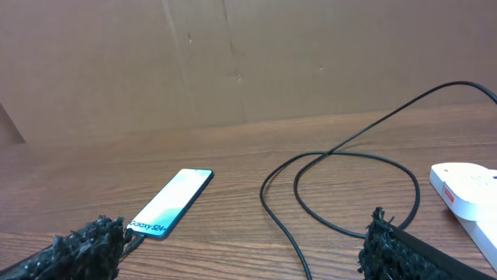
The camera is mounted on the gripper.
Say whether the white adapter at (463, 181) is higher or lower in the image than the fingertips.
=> In the image, the white adapter at (463, 181) appears higher than the fingertips.
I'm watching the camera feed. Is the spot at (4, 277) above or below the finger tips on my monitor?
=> The spot at (4, 277) appears below the finger tips in the image.
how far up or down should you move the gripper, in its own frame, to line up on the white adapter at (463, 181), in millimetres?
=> It's 84 millimetres down in the gripper's frame.
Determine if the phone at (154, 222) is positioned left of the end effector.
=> Yes
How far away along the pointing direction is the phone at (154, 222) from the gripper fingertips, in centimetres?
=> Estimated 21.7 centimetres.
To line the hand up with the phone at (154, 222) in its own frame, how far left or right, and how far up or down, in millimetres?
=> Move the gripper 139 millimetres to the left and 199 millimetres down.
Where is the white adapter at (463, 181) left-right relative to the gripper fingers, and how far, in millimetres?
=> Maybe 235 millimetres to the right.
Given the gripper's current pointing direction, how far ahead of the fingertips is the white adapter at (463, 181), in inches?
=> Looks like 6.2 inches.
